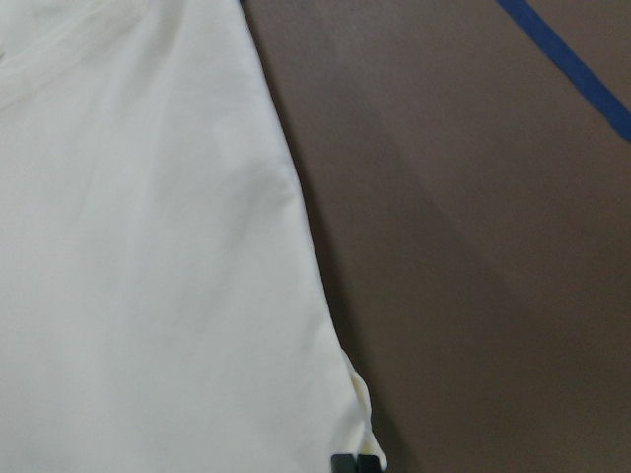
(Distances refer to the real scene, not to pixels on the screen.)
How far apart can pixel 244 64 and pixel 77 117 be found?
0.372ft

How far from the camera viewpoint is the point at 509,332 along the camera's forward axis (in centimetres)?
21.0

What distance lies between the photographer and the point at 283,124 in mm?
247

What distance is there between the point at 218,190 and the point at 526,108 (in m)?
0.16

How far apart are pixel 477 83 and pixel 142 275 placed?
0.20 meters

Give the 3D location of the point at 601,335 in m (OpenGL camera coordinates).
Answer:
(0.125, -0.044, -0.200)

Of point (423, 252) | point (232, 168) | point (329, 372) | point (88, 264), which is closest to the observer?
point (329, 372)

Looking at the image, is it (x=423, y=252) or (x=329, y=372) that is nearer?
(x=329, y=372)

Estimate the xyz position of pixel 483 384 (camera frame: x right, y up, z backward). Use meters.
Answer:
(0.077, -0.069, -0.211)

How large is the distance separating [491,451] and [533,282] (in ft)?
0.26

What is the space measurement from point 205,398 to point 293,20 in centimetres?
20.9

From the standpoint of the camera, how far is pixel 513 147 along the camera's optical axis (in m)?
0.21

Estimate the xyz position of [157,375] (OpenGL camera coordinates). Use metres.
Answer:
(-0.087, -0.077, -0.250)

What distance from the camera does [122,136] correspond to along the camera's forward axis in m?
0.27

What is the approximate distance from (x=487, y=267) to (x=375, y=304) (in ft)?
0.18

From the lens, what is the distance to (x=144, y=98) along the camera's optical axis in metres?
0.27

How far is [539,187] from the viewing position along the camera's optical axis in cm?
21.1

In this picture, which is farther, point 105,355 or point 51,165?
point 51,165

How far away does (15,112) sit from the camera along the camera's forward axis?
0.30 metres

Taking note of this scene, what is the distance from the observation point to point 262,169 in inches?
9.45

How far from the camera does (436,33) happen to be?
229mm

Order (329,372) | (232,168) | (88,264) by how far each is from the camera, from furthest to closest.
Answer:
(88,264), (232,168), (329,372)
